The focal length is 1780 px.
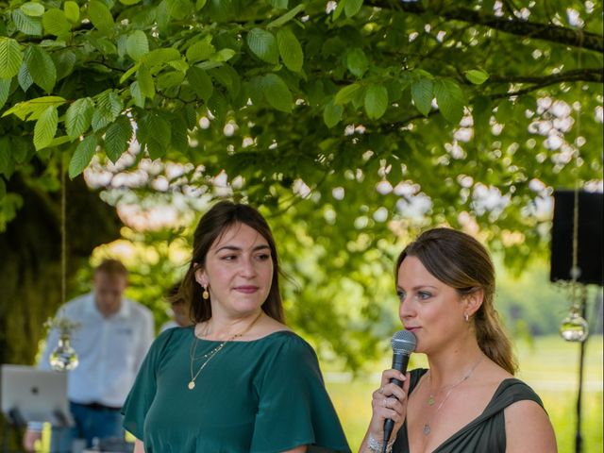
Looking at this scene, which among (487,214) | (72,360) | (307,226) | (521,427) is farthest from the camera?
(307,226)

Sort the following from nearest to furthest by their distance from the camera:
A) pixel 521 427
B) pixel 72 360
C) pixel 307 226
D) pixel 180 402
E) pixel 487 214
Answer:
1. pixel 521 427
2. pixel 180 402
3. pixel 72 360
4. pixel 487 214
5. pixel 307 226

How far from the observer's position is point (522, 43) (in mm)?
8333

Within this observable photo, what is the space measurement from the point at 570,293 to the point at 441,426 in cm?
463

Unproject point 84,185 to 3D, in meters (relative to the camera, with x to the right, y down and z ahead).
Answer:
(-1.66, -0.31, 13.62)

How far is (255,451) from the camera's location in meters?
5.11

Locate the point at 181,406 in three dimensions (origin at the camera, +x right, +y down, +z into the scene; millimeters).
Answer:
(-361, 540, 5352)

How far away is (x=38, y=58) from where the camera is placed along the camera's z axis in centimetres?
478

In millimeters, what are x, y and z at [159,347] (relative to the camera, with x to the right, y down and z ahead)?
(-469, 398, 5844)

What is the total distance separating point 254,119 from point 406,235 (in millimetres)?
5834

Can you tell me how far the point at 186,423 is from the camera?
5.27 metres

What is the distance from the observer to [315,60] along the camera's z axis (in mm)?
6294

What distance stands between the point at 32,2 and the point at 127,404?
5.14 ft

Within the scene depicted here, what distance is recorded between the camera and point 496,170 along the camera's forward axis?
9558 mm

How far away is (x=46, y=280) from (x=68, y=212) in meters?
1.01

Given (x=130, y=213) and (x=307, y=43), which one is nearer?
(x=307, y=43)

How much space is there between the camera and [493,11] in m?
7.20

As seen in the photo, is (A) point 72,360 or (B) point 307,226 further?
(B) point 307,226

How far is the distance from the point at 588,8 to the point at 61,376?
426 cm

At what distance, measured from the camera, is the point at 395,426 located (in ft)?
14.9

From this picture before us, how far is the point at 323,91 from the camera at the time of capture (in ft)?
19.9

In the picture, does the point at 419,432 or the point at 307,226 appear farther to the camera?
the point at 307,226

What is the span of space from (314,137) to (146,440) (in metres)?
2.06
